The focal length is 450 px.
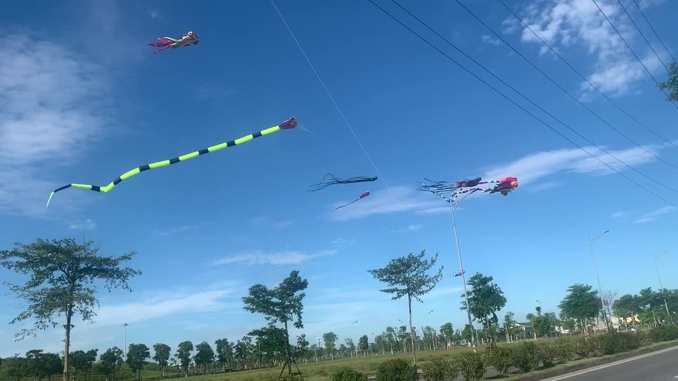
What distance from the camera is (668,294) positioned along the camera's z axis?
7612 centimetres

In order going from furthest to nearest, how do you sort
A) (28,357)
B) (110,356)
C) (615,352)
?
(110,356) > (28,357) > (615,352)

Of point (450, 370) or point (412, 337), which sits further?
point (412, 337)

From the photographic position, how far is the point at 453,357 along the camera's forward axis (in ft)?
61.2

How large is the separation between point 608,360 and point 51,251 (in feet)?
95.3

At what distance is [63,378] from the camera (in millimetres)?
21672

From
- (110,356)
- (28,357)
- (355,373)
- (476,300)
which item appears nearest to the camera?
(355,373)

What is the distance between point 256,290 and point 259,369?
3826 centimetres

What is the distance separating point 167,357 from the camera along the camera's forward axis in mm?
75125

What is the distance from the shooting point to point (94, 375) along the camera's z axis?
2562 inches

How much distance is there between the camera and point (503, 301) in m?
37.5

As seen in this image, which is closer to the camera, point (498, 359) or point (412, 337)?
point (498, 359)

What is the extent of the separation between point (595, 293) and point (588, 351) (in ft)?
121

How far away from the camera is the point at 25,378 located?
5066 centimetres

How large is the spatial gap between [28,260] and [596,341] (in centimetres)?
3088

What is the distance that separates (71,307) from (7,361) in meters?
44.1

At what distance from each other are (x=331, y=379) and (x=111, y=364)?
60.2m

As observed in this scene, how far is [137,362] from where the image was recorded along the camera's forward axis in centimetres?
6744

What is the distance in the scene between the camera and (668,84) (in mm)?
13977

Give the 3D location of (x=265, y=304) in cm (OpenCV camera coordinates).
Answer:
(-497, 770, 3055)

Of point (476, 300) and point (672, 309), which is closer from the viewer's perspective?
point (476, 300)

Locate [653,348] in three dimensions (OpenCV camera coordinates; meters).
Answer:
(20.91, 10.50, 29.95)

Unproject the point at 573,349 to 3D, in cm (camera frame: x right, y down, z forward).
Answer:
(1272, 862, 2442)
